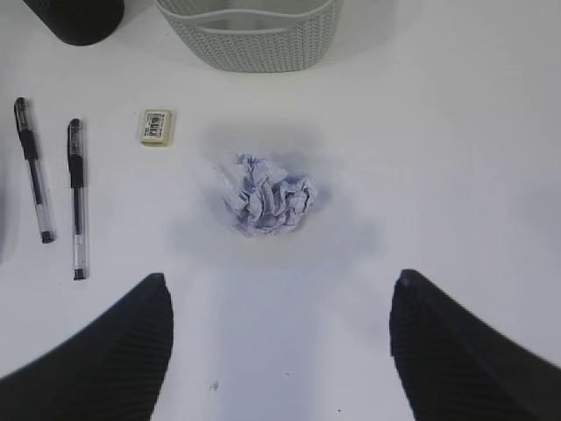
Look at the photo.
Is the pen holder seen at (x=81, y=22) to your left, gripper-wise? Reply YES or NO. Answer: YES
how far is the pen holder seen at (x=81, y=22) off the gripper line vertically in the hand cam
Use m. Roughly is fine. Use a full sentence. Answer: Aligning the fingers with the pen holder seen at (x=81, y=22), as seen in the wrist camera, takes a vertical move of 0.05 metres up.
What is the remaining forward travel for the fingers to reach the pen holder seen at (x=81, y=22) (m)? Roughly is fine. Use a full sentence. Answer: The axial distance from the jaws to the pen holder seen at (x=81, y=22) is 0.35 metres.
